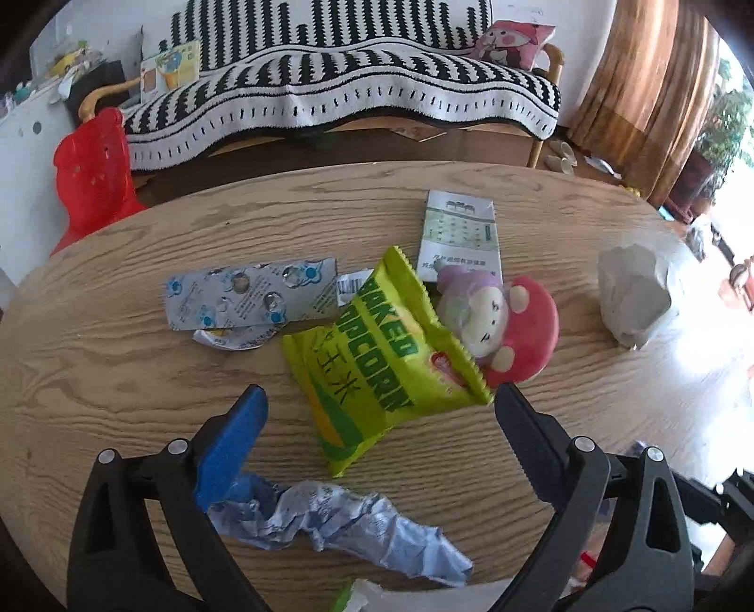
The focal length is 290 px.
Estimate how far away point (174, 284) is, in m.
0.144
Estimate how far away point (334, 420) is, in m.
0.104
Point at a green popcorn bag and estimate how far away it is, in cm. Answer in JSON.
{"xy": [377, 363], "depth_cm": 9.8}
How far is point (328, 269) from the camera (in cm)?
14.9
